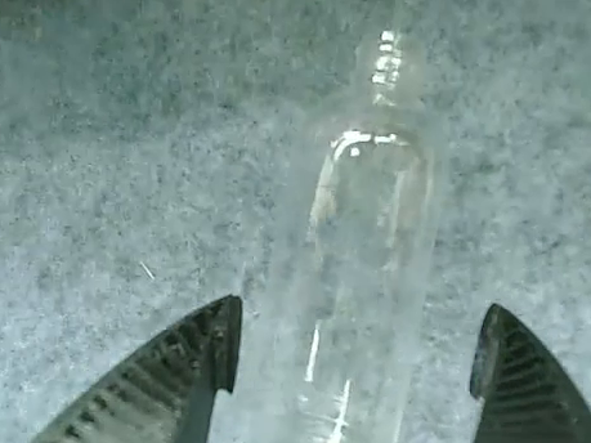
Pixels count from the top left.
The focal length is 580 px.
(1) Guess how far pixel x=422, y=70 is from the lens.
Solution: About 17.4 cm.
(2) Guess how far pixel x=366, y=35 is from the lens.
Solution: About 18.0 cm.
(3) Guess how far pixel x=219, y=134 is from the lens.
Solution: About 19.3 cm.
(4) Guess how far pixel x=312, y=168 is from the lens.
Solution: About 18.2 cm.
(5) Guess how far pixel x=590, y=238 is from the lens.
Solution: About 15.7 cm.
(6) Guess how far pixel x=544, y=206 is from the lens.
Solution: About 16.0 cm.
